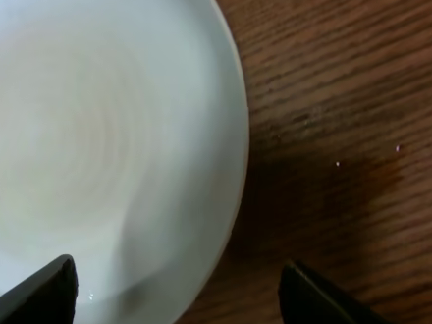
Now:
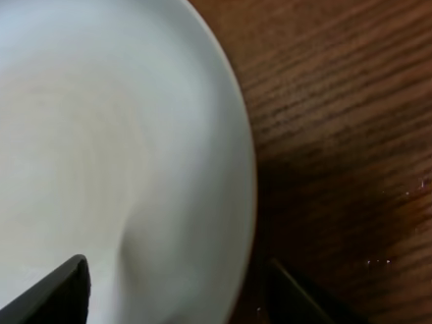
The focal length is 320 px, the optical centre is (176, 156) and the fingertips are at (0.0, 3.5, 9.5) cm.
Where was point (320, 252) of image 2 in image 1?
[303, 208]
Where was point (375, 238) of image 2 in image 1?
[352, 196]
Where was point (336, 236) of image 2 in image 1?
[318, 193]
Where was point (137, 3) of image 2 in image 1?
out of view
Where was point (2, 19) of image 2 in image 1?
out of view
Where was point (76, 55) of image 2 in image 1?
[85, 21]
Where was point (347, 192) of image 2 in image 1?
[330, 155]
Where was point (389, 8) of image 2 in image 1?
out of view
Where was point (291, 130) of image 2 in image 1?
[282, 97]
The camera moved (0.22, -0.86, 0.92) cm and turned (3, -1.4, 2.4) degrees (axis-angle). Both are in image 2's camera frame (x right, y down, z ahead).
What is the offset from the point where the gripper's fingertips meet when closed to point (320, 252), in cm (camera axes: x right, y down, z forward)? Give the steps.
Same point in image 1: (303, 208)
Lens distortion: small
With the camera's turn undone = (303, 208) rotated by (-3, 1.4, -2.4) degrees = (316, 220)
Parallax in y = 220 - 252 = -32 px
Pixels from centre = 220 - 156 = 64 px
Depth = (focal length * move down - pixels from centre * move ahead) / parallax = (320 * (-0.86) - 64 * 0.92) / (-32) = (-275.2 - 58.88) / (-32) = -334.08 / (-32) = 10.4 cm
Right of the camera = (x - centre x) * depth / focal length = (320 - 176) * 10.4 / 320 = 4.7 cm
Down from the camera = (y - centre y) * depth / focal length = (252 - 156) * 10.4 / 320 = 3.1 cm
Offset = (right, down, depth) - fingertips = (4.7, 3.1, 10.4) - (0.0, 3.5, 9.5) = (4.7, -0.4, 0.9) cm
Would the fingertips close on that exact spot? maybe
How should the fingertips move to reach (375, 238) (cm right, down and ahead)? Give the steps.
Same point in image 1: (352, 196)
Lens distortion: small
With the camera's turn undone = (352, 196) rotated by (-3, 1.4, -2.4) degrees = (366, 206)
Parallax in y = 206 - 238 = -32 px
Pixels from centre = 206 - 156 = 50 px
Depth = (focal length * move down - pixels from centre * move ahead) / parallax = (320 * (-0.86) - 50 * 0.92) / (-32) = (-275.2 - 46) / (-32) = -321.2 / (-32) = 10.0 cm
Right of the camera = (x - centre x) * depth / focal length = (375 - 176) * 10.0 / 320 = 6.2 cm
Down from the camera = (y - centre y) * depth / focal length = (238 - 156) * 10.0 / 320 = 2.6 cm
Offset = (right, down, depth) - fingertips = (6.2, 2.6, 10.0) - (0.0, 3.5, 9.5) = (6.2, -0.9, 0.5) cm
Would the fingertips close on that exact spot? no
